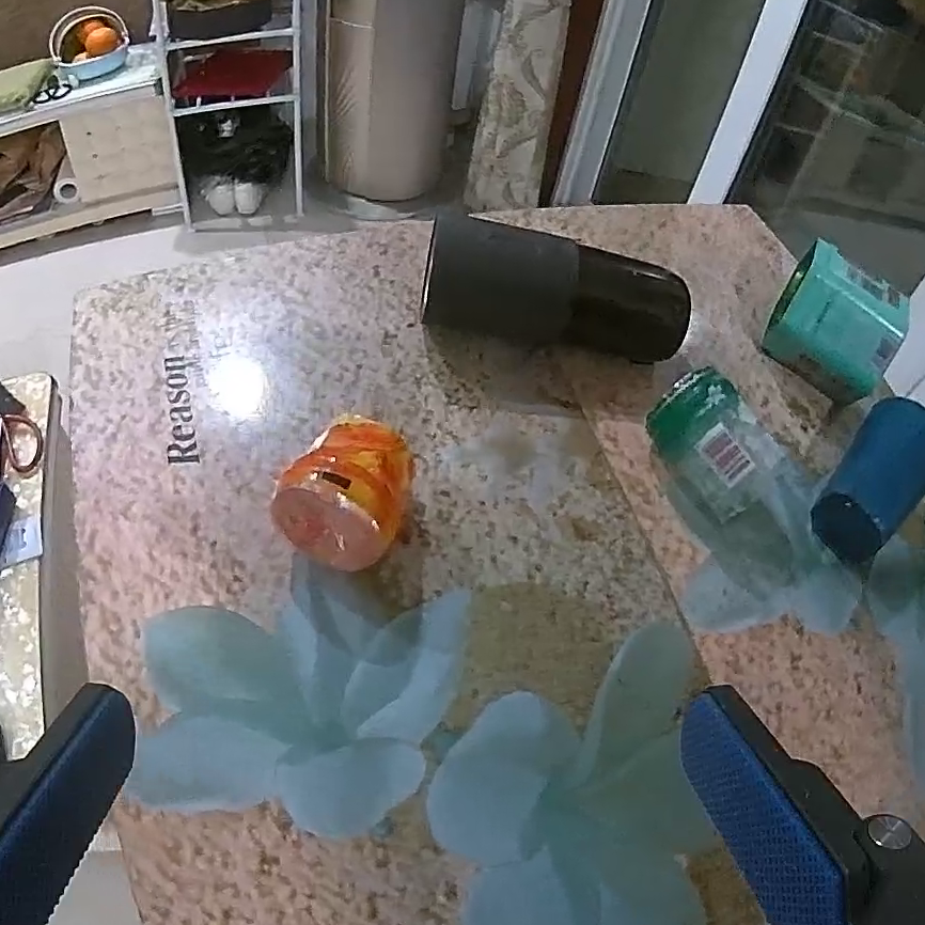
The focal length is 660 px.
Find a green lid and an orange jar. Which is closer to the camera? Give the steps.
Green lid: pixel (692, 407), depth ≈ 36.1 cm
Orange jar: pixel (347, 495), depth ≈ 30.2 cm
Compare the depths: 30.2 < 36.1
Closer to the camera: orange jar
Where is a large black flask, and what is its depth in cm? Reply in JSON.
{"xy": [555, 292], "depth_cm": 38.7}
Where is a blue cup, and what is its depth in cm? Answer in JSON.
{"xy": [881, 479], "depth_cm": 35.1}
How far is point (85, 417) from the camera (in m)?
0.39
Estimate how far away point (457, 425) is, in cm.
40.8
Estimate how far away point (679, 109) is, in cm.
146.4
